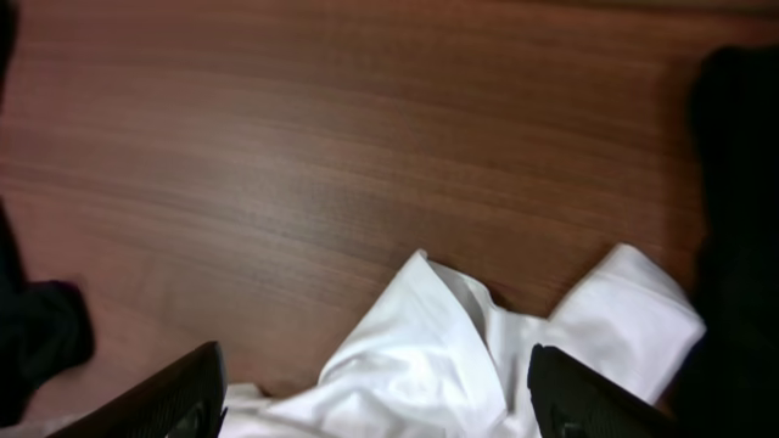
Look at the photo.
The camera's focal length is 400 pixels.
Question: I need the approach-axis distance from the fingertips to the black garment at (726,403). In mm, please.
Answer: 80 mm

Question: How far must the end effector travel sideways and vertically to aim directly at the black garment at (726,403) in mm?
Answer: 183 mm right and 107 mm down

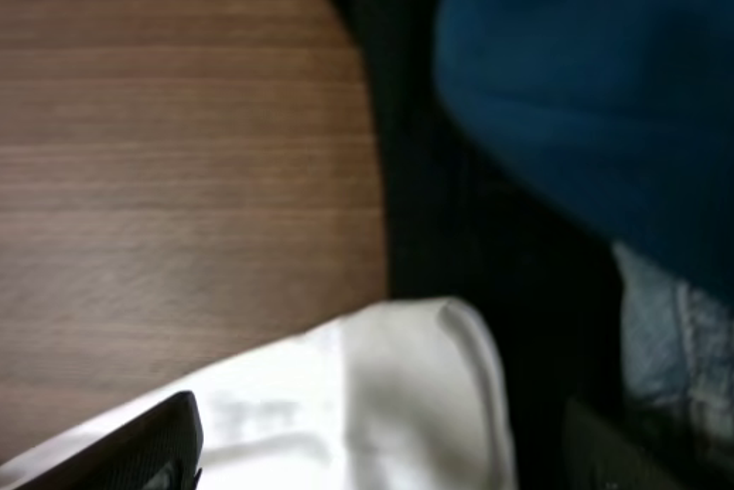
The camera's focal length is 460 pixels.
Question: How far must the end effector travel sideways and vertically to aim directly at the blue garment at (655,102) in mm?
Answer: 42 mm right and 62 mm up

